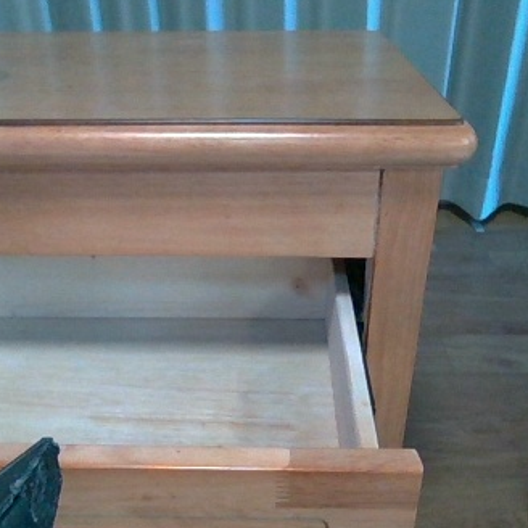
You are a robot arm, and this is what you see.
Question: Can you tell me how I should move the hand, sideways, vertically and forward or back, to get to the drawer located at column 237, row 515 (centimeters)?
Answer: left by 1.8 centimeters / down by 14.9 centimeters / forward by 12.2 centimeters

